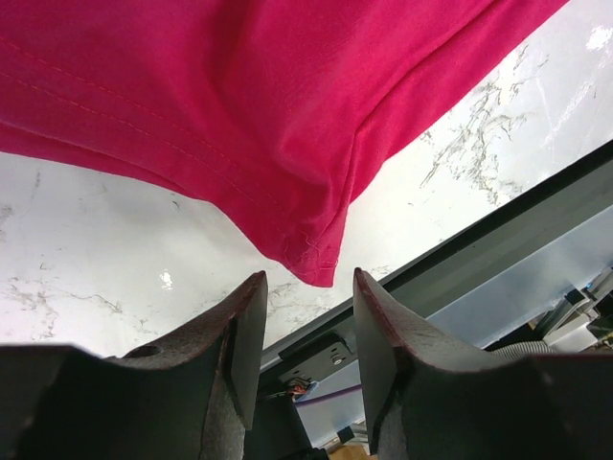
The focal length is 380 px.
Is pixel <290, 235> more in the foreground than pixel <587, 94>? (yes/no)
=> yes
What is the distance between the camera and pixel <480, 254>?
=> roughly 35.3 cm
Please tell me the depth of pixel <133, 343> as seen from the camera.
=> roughly 21.4 cm
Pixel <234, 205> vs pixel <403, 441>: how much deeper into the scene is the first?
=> roughly 8.1 cm
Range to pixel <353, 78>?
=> roughly 13.7 cm
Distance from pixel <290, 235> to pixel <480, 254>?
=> roughly 25.8 cm
